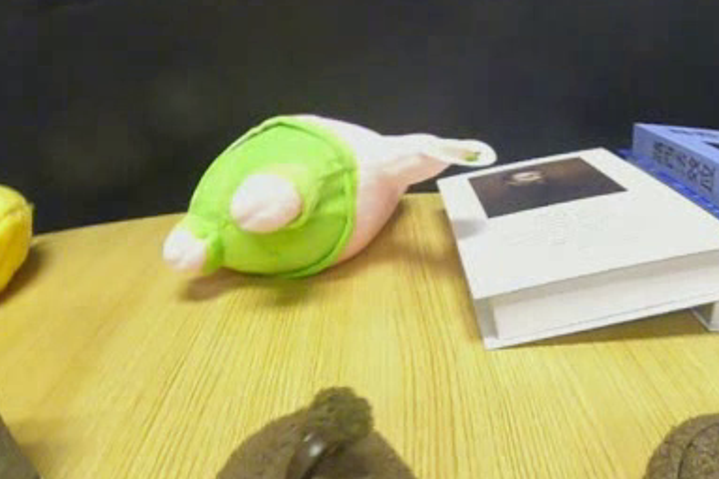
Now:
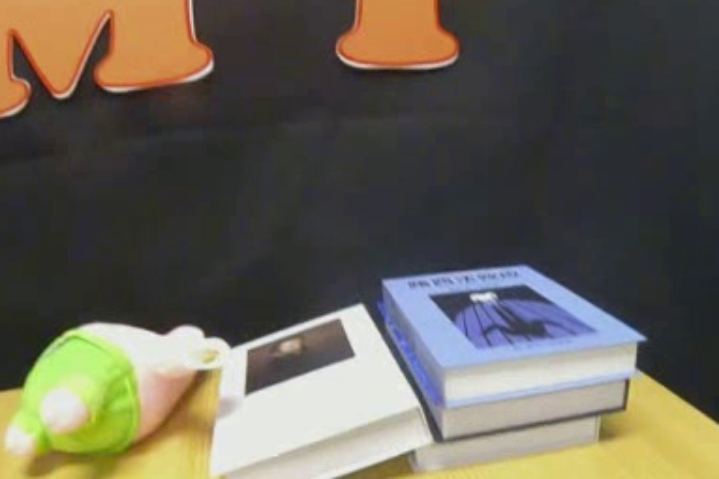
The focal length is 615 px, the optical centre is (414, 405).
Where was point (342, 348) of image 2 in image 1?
[601, 183]
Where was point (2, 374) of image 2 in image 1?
[143, 206]
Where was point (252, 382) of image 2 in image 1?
[491, 207]
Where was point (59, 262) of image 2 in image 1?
[222, 91]
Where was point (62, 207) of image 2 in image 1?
[240, 26]
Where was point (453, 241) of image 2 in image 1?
[675, 113]
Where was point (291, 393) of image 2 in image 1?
[556, 218]
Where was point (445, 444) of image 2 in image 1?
out of view
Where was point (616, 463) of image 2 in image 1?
out of view
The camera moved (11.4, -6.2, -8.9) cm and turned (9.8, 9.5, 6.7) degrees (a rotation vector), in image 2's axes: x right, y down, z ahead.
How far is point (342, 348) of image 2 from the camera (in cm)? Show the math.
Match in image 1: (601, 183)
Lens distortion: too large to triangulate
Depth: about 53.7 cm
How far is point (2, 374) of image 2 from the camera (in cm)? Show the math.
Match in image 1: (143, 206)
Lens distortion: too large to triangulate
Depth: about 71.2 cm
